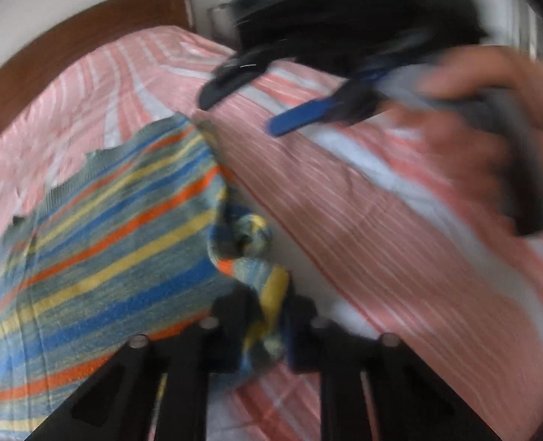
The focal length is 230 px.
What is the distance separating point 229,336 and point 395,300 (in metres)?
0.098

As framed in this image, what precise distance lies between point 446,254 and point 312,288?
0.105m

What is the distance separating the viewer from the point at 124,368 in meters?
0.049

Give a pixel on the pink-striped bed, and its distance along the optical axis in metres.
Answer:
[395, 234], 0.149 metres

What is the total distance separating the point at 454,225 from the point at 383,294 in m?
0.097

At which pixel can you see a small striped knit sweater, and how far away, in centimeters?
(106, 256), 14.3 centimeters

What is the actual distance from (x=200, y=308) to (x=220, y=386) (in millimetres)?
45

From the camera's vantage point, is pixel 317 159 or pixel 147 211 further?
pixel 317 159

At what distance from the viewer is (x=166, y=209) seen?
0.171m

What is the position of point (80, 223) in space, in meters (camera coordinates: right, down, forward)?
(-0.188, 0.004, 0.170)

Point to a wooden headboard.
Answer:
[69, 46]

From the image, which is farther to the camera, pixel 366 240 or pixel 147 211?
pixel 147 211

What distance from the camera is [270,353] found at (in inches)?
3.90

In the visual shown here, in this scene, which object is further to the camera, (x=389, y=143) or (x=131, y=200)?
(x=389, y=143)

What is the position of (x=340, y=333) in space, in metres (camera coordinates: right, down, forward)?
(0.024, 0.040, 0.071)

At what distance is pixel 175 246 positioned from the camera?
0.147m

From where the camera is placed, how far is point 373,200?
172 millimetres

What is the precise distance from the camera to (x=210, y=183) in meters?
0.182

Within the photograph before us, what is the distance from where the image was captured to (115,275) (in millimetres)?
132

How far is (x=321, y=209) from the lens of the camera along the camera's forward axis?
0.169 m
